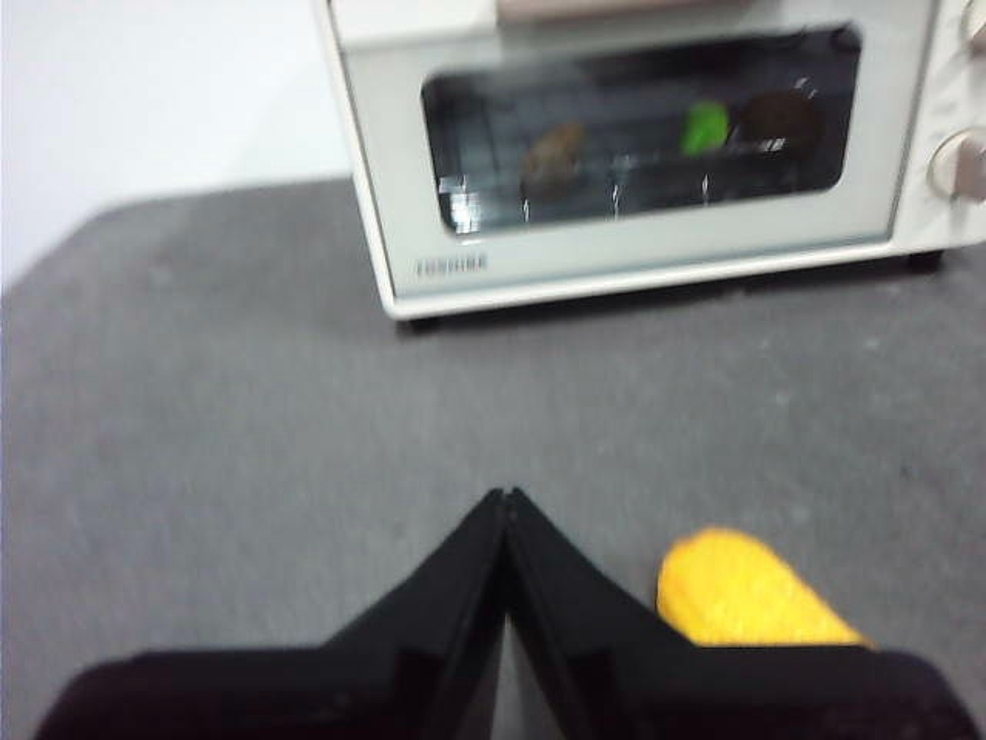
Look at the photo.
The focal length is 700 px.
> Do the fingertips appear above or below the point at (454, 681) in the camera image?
above
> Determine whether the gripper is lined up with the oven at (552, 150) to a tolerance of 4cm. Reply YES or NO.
NO
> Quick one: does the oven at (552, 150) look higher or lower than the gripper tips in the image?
higher
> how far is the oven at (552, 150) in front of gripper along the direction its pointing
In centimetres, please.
28.7cm
